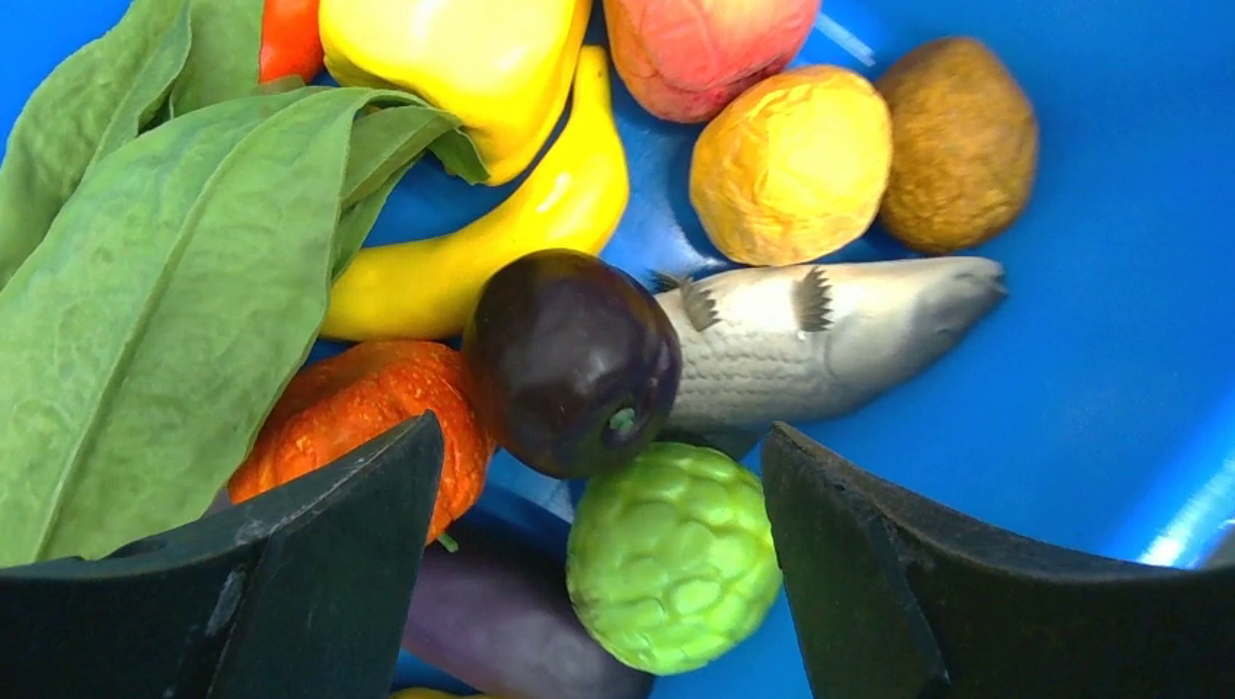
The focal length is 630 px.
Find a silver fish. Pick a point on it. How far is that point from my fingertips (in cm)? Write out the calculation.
Where the fingertips would meet: pixel (597, 435), depth ≈ 14.9 cm
Silver fish: pixel (804, 335), depth ≈ 19.3 cm
Forward = object depth − fingertip depth = 19.3 − 14.9 = 4.4 cm
Right of the fingertips ≈ 6.3 cm
Down from the fingertips ≈ -2.5 cm
Distance = √(forward² + right² + down²) = √(4.4² + 6.3² + (-2.5)²) = 8.1 cm
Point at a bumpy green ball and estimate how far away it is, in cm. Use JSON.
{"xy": [670, 554], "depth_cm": 17.9}
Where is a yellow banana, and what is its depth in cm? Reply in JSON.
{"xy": [405, 294], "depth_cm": 19.8}
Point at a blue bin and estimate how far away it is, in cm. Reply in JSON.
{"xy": [1060, 430], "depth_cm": 15.0}
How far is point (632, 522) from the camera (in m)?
0.183
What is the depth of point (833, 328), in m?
0.189
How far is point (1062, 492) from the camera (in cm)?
14.1
